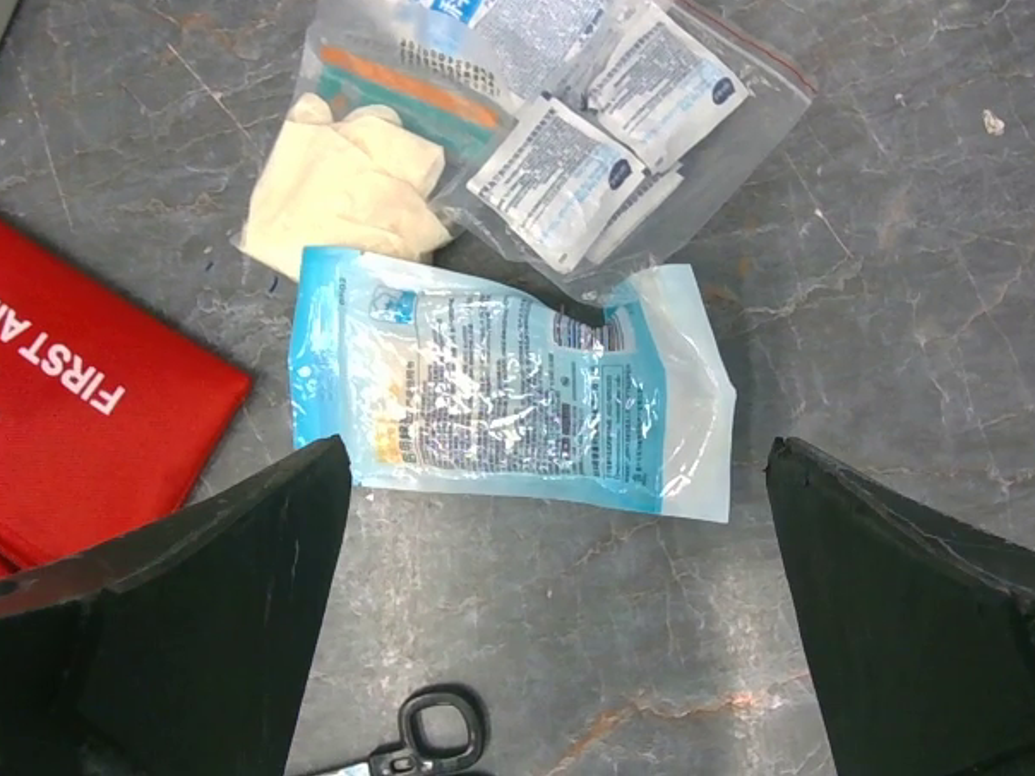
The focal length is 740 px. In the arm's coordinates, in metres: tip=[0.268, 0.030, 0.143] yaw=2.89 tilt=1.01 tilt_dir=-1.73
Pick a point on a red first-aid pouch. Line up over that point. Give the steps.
Red first-aid pouch: at (40, 410)
Spot straight below the gripper: (606, 452)
Error right in the picture ≈ -0.230 m
Error up in the picture ≈ 0.017 m
Picture right, in the arm's axes = (cos(yaw), sin(yaw)) = (cos(2.89), sin(2.89)) = (-0.969, 0.249)
Picture up, in the arm's axes = (-sin(yaw), cos(yaw)) = (-0.249, -0.969)
Move = error right * picture right + error up * picture up = -0.230 * (-0.969, 0.249) + 0.017 * (-0.249, -0.969) = (0.219, -0.074) m
New position = tip + move = (0.268, 0.030) + (0.219, -0.074) = (0.487, -0.044) m
Distance to move = sqrt(0.219^2 + (-0.074)^2) = 0.231 m
Lined up to begin with (within 0.02 m)? 0.231 >= 0.02, so no
